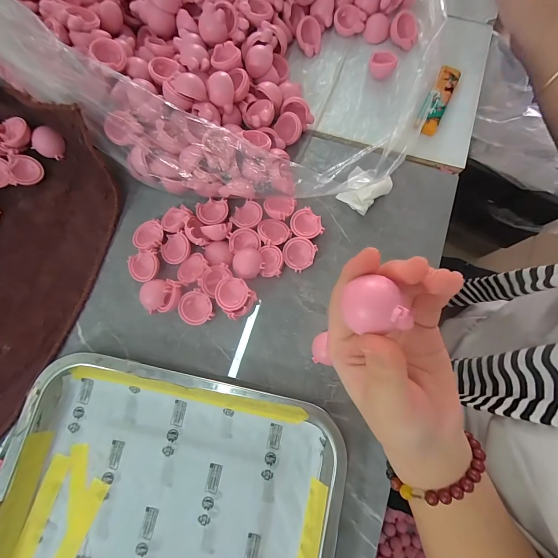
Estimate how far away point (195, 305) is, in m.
0.27
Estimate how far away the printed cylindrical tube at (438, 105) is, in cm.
31.9
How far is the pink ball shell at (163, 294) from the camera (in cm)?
27.5
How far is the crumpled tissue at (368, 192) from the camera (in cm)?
29.6
